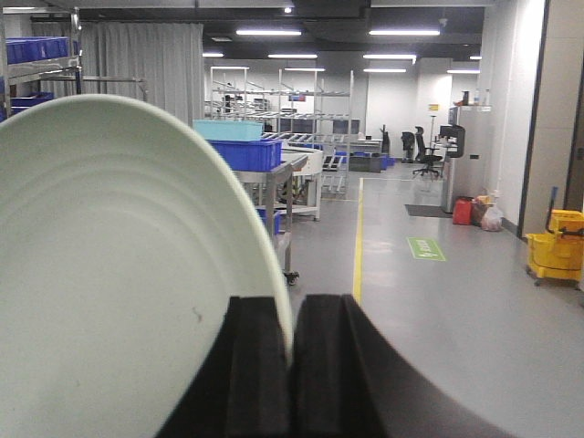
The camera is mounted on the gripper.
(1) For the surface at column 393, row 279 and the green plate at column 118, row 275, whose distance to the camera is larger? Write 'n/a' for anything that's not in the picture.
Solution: the surface at column 393, row 279
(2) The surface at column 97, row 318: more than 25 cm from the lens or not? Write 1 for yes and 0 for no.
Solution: 0
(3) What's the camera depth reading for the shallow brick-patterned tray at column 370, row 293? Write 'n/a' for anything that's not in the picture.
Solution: n/a
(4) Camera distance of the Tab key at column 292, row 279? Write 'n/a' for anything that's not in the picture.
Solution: n/a
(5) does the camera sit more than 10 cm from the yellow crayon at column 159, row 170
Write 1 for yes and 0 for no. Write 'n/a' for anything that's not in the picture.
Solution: n/a
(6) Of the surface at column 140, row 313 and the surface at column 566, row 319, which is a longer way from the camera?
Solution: the surface at column 566, row 319
